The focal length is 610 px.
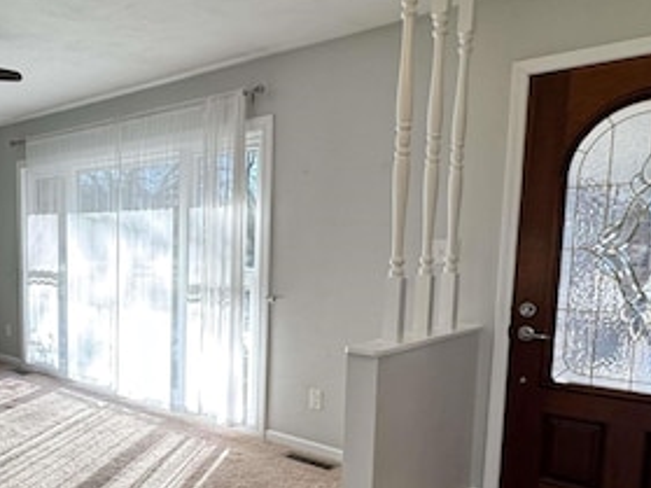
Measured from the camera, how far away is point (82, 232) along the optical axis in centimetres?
489

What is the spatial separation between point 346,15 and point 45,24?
1608mm

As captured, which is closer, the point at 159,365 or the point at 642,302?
the point at 642,302

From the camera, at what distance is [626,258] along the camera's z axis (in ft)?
9.78

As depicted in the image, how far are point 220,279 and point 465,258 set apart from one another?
5.01 ft

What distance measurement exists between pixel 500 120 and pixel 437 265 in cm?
72

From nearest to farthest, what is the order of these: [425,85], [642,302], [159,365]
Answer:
[642,302], [425,85], [159,365]

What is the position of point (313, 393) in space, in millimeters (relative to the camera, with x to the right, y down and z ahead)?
(-102, 929, 3754)

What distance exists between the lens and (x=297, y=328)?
383cm

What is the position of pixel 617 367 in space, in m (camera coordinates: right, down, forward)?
(1.19, 0.56, 2.99)

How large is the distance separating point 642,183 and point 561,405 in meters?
1.00

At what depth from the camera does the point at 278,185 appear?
12.8ft

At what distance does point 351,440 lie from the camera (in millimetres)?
2363

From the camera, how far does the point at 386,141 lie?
3580 mm

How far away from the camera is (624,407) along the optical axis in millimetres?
2963

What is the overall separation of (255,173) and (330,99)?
0.64 m

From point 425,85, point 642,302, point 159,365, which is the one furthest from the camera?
point 159,365

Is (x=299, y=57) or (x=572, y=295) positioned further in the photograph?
(x=299, y=57)

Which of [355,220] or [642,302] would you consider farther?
[355,220]

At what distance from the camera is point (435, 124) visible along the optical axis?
112 inches

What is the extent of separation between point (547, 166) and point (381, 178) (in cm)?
80

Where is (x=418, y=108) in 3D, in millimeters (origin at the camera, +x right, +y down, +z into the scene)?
(417, -675, 3514)

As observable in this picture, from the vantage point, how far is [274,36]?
3685mm
